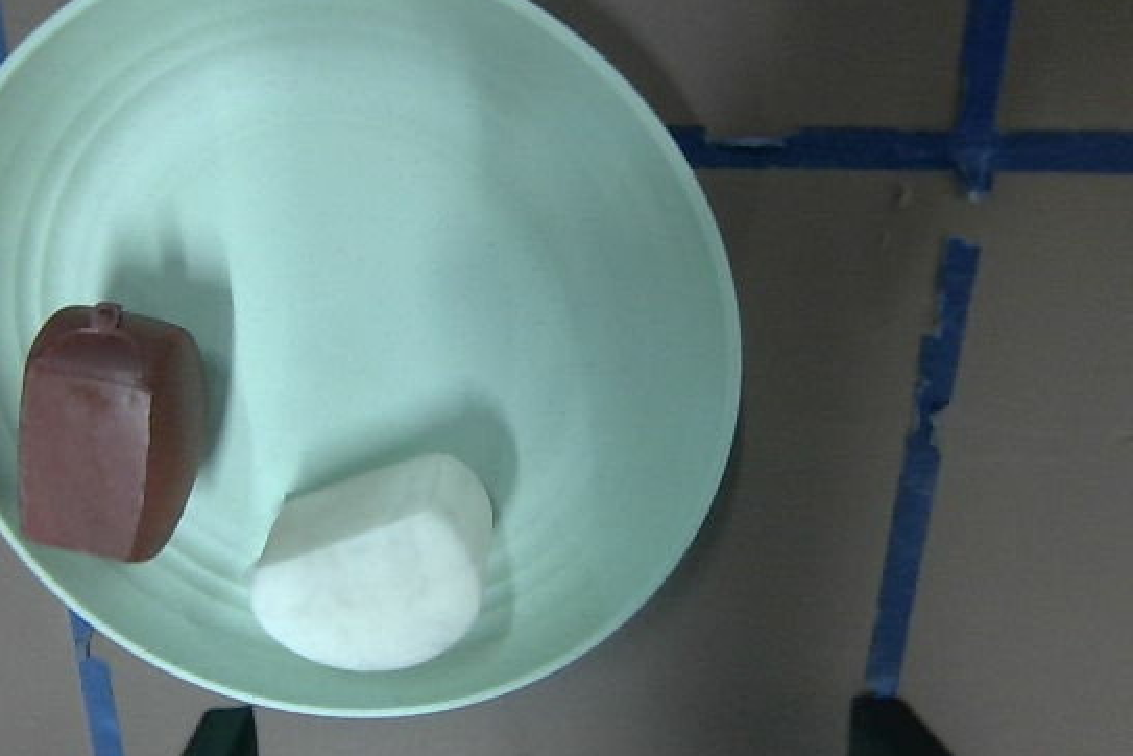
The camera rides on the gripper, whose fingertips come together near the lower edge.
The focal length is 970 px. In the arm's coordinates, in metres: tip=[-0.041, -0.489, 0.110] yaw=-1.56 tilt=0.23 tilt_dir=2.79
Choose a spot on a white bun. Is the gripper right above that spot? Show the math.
White bun: pixel (372, 560)
Where the gripper would land: (550, 467)
Error right in the image ≈ -0.042 m
Error up in the image ≈ -0.008 m
Image right, in the arm's axes = (cos(yaw), sin(yaw)) = (cos(-1.56), sin(-1.56)) = (0.011, -1.000)
Image up, in the arm's axes = (-sin(yaw), cos(yaw)) = (1.000, 0.011)
Move = error right × image right + error up × image up = -0.042 × (0.011, -1.000) + (-0.008) × (1.000, 0.011) = (-0.008, 0.042) m
Goal = tip + move = (-0.041, -0.489) + (-0.008, 0.042) = (-0.049, -0.447) m
Distance to move = √((-0.008)² + 0.042²) = 0.043 m
Lined up (within 0.02 m)? 0.043 ≥ 0.02, so no
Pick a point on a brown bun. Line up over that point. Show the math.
Brown bun: pixel (111, 431)
Where the gripper would land: (550, 467)
Error right in the image ≈ -0.101 m
Error up in the image ≈ 0.027 m
Image right, in the arm's axes = (cos(yaw), sin(yaw)) = (cos(-1.56), sin(-1.56)) = (0.011, -1.000)
Image up, in the arm's axes = (-sin(yaw), cos(yaw)) = (1.000, 0.011)
Move = error right × image right + error up × image up = -0.101 × (0.011, -1.000) + 0.027 × (1.000, 0.011) = (0.026, 0.101) m
Goal = tip + move = (-0.041, -0.489) + (0.026, 0.101) = (-0.015, -0.388) m
Distance to move = √(0.026² + 0.101²) = 0.104 m
Lined up already (within 0.02 m)? 0.104 ≥ 0.02, so no
